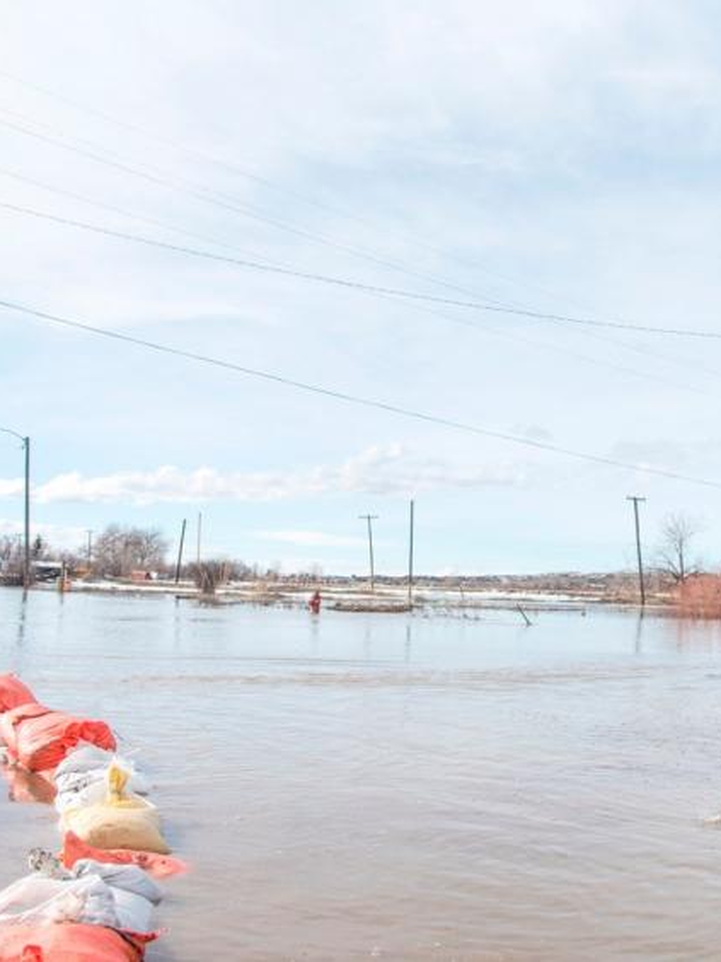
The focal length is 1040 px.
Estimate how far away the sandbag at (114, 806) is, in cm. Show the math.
Edges: (60, 820), (161, 820)
Real size ~ 34.7 cm
Apparent size = 161 - 60 = 101 px
Distance = focal length * real size / apparent size = 1040 * 34.7 / 101 = 357.3 cm
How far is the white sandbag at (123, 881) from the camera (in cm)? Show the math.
Edges: (73, 866), (164, 894)
Real size ~ 26.5 cm
Apparent size = sqrt((164 - 73)**2 + (894 - 866)**2) = 95 px
Distance = focal length * real size / apparent size = 1040 * 26.5 / 95 = 290.1 cm
